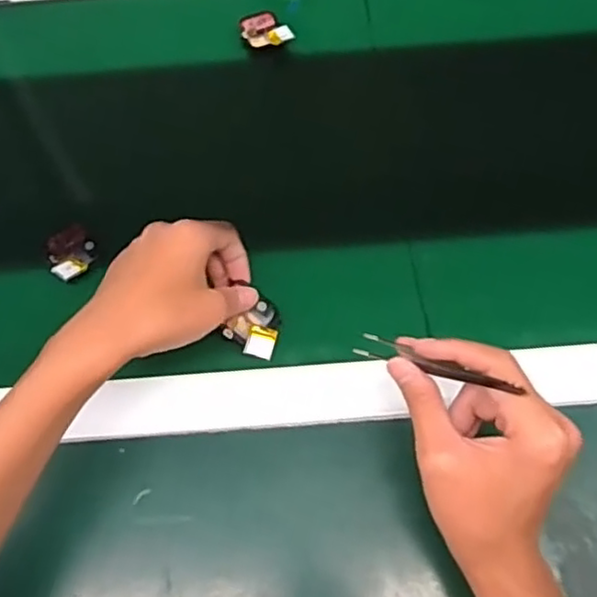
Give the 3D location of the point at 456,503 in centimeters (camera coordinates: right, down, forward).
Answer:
(8.3, 10.8, 36.3)

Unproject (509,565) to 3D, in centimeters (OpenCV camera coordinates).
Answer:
(10.9, 13.8, 35.7)

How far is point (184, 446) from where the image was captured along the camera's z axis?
44.6 cm

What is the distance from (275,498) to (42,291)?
22.9 centimetres

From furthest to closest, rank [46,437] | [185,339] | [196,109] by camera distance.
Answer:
[196,109]
[185,339]
[46,437]

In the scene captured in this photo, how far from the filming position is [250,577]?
0.421m

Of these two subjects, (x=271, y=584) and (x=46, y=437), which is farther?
(x=271, y=584)

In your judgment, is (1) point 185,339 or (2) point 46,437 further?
(1) point 185,339

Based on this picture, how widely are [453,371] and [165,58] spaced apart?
1.383 feet

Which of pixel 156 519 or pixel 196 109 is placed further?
pixel 196 109

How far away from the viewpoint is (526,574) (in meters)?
0.357

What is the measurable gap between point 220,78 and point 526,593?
490 millimetres

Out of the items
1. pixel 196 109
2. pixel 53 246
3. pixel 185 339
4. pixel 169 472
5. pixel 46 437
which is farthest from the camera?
pixel 196 109

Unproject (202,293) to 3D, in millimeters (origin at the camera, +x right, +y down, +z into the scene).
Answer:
(-60, -4, 405)

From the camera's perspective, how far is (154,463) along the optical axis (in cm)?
44.2

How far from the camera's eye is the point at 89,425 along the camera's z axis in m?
0.444

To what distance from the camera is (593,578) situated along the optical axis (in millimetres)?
414

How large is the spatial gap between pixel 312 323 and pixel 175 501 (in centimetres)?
16.4

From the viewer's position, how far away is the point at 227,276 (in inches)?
18.54

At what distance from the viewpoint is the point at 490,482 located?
0.357 metres

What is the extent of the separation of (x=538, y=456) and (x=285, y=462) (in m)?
0.168

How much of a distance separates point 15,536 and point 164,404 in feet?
0.454

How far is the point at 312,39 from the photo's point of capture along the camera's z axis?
24.10 inches
